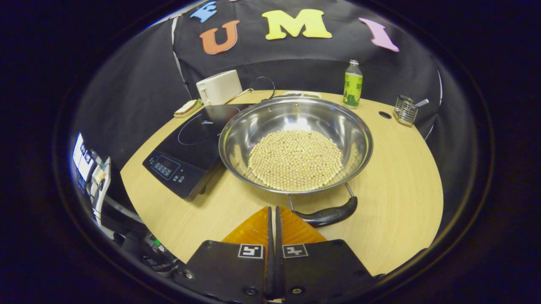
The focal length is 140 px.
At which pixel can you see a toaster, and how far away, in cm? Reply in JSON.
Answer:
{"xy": [219, 87], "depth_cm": 47.4}

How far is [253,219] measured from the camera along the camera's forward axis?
0.112 metres

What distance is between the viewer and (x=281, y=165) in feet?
0.816

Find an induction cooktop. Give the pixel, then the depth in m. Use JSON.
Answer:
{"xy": [189, 147], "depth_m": 0.261}

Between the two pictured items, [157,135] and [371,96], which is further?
[371,96]

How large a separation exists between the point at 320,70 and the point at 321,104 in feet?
1.510

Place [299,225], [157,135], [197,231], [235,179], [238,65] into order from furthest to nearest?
[238,65] → [157,135] → [235,179] → [197,231] → [299,225]

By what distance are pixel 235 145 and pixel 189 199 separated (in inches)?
5.59

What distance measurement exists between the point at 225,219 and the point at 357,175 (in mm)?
252

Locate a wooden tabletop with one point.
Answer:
(392, 190)

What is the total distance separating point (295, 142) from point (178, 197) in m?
0.289

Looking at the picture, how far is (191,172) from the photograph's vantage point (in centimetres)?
20.9

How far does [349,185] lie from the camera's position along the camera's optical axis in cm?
20.6

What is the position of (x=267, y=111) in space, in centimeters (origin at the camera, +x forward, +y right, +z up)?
(31.2, -1.0, 12.1)

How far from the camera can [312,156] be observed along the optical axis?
251 mm

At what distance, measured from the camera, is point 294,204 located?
200mm

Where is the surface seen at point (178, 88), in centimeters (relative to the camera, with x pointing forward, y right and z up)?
(66.5, -65.0, 53.4)

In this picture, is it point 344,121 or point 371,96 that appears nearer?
point 344,121

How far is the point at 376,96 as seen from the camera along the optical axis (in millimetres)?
502

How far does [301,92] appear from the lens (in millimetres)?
529
